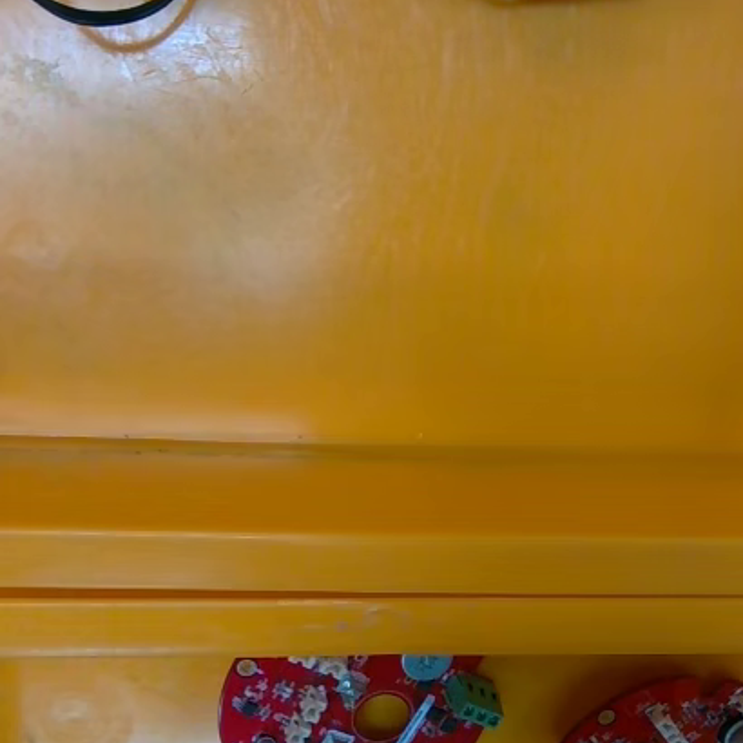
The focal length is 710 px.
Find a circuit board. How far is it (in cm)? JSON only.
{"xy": [298, 731], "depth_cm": 23.3}
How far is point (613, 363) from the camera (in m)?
0.223
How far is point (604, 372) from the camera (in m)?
0.223
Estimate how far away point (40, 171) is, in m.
0.196
